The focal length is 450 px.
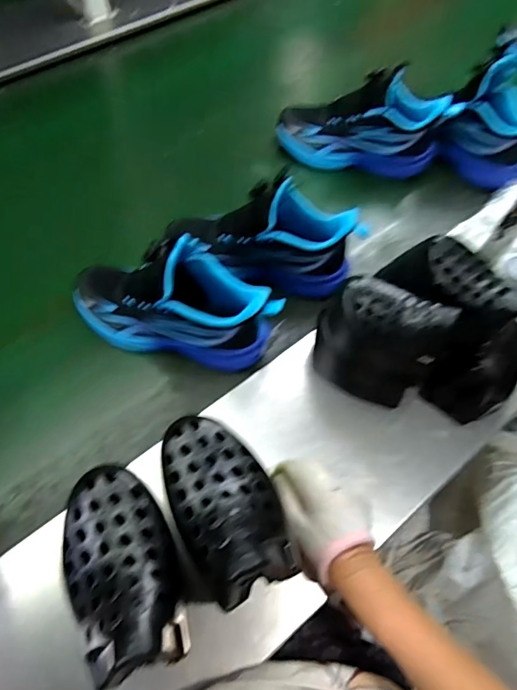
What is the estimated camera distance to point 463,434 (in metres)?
0.542

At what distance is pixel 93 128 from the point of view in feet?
3.524

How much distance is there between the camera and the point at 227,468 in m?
0.348

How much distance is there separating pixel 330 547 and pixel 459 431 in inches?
9.11

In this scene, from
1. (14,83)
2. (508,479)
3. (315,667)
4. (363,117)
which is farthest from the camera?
(14,83)

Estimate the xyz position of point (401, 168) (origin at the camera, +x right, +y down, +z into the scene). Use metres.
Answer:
(0.239, -0.297, 0.796)

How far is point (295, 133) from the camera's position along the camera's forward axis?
79.4 cm

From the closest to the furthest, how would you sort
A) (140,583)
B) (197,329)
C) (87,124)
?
(140,583), (197,329), (87,124)

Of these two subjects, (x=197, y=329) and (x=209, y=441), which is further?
(x=197, y=329)

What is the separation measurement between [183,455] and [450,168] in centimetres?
74.2

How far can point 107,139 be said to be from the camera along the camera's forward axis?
1103mm

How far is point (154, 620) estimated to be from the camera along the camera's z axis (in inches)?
10.91

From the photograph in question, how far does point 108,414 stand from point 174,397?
0.279 feet

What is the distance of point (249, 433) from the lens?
537mm

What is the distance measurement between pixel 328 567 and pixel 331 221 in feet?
1.357

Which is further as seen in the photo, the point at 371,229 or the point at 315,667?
the point at 371,229

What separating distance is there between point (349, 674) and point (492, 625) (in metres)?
0.277

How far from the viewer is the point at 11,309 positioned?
1.027 m

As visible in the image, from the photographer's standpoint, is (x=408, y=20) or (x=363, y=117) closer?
(x=363, y=117)

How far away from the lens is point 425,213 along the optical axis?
790 mm

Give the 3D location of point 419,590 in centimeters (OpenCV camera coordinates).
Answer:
(22.5, 34.7, 62.7)

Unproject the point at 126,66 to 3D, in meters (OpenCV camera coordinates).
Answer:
(-0.310, -0.644, 1.062)

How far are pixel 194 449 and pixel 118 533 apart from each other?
8.3 cm
